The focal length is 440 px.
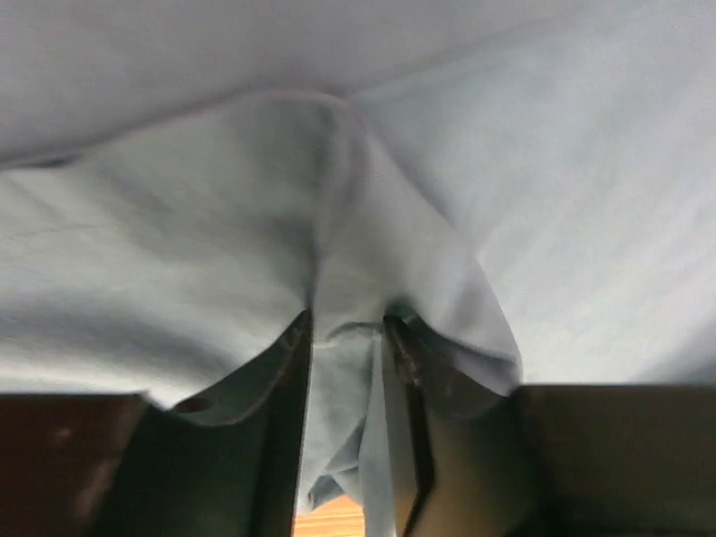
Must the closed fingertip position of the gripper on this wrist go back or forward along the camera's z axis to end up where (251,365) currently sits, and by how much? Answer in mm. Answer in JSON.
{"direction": "back", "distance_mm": 49}

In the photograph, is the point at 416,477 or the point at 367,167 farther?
the point at 367,167

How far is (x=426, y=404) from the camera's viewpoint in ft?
0.24

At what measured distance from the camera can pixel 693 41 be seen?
0.12 metres

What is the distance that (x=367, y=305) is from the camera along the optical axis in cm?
14.7

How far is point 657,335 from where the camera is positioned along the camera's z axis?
0.23 m

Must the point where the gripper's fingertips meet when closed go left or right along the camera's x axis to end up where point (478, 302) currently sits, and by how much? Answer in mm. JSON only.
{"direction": "right", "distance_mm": 47}

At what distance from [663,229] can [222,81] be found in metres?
0.17

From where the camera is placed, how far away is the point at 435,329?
0.16 meters

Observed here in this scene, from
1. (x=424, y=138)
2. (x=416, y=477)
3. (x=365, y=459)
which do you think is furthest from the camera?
(x=365, y=459)

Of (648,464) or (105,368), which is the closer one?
(648,464)

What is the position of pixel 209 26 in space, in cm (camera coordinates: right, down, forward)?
(-3.2, -5.3, 9.4)

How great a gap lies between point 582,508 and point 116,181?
113mm

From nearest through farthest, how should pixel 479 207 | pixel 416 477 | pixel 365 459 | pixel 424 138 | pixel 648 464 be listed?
pixel 648 464
pixel 416 477
pixel 424 138
pixel 479 207
pixel 365 459

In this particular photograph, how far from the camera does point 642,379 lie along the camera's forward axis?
0.26 meters

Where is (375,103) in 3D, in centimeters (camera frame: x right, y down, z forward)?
(0.4, -4.3, 11.3)

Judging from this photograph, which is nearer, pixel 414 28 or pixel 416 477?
pixel 416 477

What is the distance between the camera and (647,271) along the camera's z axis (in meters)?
0.19

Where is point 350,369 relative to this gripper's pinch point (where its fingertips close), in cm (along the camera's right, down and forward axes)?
(0.0, 1.9, 1.5)

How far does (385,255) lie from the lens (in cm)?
13.5

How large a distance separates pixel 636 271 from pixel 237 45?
179mm

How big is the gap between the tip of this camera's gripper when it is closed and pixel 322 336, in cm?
1.1

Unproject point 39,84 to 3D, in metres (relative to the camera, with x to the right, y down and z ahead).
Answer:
(-0.068, -0.040, 0.092)

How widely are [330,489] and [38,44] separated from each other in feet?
0.66

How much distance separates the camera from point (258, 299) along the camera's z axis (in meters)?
0.14

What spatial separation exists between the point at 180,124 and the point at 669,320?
9.44 inches
